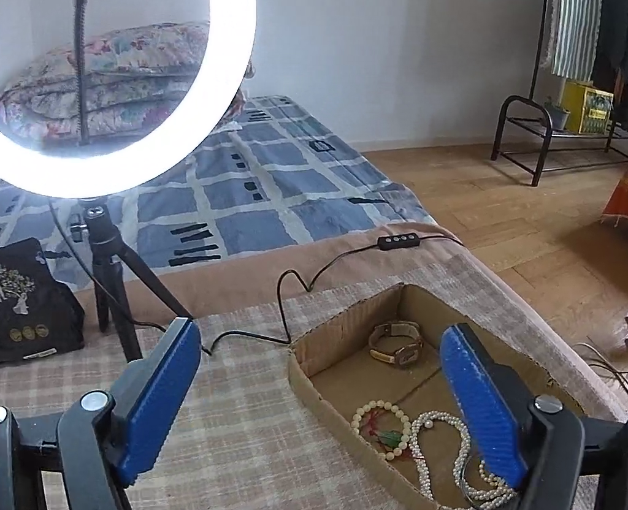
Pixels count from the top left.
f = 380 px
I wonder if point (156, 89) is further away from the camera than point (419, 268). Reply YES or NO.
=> YES
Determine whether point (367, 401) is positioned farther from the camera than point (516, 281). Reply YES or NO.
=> NO
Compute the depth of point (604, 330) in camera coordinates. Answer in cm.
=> Maybe 83.6 centimetres.
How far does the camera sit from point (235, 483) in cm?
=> The depth is 28.0 centimetres.
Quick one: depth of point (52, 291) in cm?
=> That's 33.6 centimetres.
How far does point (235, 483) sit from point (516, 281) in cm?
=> I'd say 100.7 centimetres.
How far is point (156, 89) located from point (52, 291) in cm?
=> roughly 72.6 centimetres
